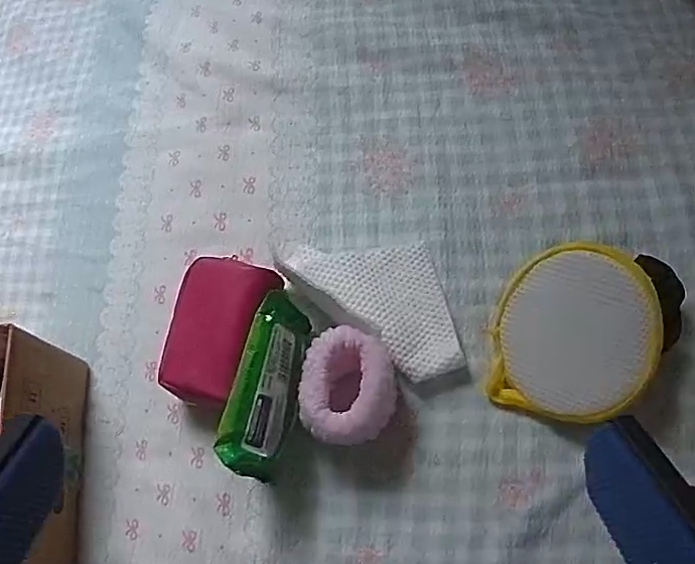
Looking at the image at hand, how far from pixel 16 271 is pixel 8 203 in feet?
0.261

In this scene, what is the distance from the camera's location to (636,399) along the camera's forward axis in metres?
0.332

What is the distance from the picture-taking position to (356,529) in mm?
380

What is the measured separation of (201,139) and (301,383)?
0.251 metres

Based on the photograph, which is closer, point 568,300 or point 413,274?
point 568,300

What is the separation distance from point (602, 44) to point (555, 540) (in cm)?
38.6

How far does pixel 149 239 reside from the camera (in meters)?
0.495

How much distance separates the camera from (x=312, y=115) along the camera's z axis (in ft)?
1.643

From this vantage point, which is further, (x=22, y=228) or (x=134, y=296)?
(x=22, y=228)

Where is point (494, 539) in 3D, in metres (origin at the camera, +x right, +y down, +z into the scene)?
(0.092, 0.161, 0.356)

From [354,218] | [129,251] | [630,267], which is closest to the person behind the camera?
[630,267]

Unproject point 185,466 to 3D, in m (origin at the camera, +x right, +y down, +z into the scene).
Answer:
(-0.115, 0.134, 0.421)

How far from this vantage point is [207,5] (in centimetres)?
57.5

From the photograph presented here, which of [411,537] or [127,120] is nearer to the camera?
[411,537]

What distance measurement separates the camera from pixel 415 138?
1.544 feet

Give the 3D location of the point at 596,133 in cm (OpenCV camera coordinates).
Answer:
(19.2, -11.1, 43.7)

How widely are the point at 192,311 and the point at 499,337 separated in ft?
0.680

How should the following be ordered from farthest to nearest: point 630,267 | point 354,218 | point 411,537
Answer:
point 354,218
point 411,537
point 630,267

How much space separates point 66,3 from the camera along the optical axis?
63.3 cm

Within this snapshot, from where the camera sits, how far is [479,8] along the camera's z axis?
49.9cm

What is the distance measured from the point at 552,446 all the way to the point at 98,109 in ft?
1.650

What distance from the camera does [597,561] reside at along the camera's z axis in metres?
0.336

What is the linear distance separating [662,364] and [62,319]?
466 millimetres
